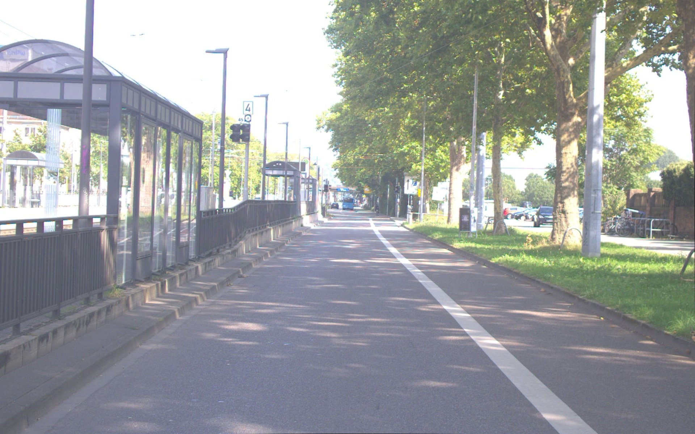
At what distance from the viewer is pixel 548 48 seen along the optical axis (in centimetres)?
4189

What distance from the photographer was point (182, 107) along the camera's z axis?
62.1 ft

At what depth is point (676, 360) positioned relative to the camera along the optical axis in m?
12.0

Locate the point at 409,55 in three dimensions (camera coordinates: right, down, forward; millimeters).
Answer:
(2668, -6516, 51743)

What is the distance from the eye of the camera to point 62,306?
37.7 ft

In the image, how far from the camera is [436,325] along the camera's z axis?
49.2 ft

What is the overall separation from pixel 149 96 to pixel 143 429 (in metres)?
8.52

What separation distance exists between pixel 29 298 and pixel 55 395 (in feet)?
5.88

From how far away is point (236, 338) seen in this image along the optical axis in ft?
43.9

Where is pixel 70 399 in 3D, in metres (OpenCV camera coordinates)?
(-2.04, 1.38, 9.17)

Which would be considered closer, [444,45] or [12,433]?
[12,433]

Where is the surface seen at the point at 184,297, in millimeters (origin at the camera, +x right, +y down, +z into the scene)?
(-2225, 1163, 17191)

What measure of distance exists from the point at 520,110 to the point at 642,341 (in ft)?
120

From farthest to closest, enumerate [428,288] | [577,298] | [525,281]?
[525,281]
[428,288]
[577,298]

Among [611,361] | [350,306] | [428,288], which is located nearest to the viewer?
[611,361]

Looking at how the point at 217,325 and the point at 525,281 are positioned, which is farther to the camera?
the point at 525,281

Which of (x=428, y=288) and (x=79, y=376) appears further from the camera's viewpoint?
(x=428, y=288)

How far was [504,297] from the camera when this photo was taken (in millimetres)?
19381

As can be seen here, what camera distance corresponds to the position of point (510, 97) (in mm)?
53613

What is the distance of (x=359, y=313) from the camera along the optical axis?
650 inches

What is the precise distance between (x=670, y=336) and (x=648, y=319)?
1385 millimetres

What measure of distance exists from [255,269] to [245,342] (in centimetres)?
1283

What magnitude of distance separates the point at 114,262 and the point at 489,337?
14.1 feet
